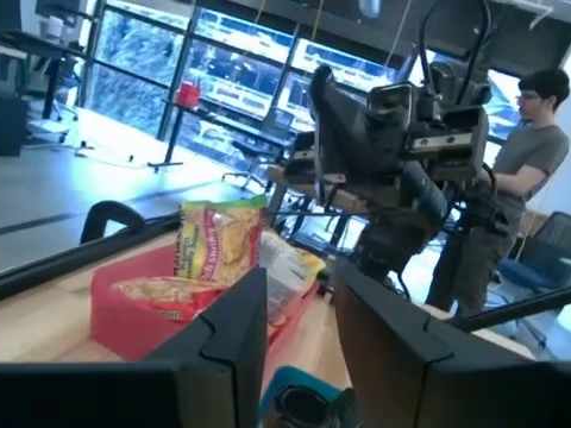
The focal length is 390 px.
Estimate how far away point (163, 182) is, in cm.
391.3
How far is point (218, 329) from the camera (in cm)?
6.8
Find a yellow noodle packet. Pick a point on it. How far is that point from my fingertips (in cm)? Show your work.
Where the fingertips would meet: pixel (307, 285), depth ≈ 11.0 cm
Yellow noodle packet: pixel (219, 230), depth ≈ 44.8 cm
Ahead = object depth - fingertip depth = 44.8 - 11.0 = 33.8 cm
Right of the fingertips ≈ -7.0 cm
Down from the fingertips ≈ -0.5 cm
Distance = √(ahead² + right² + down²) = √(33.8² + (-7.0)² + (-0.5)²) = 34.5 cm
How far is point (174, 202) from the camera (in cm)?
343.6
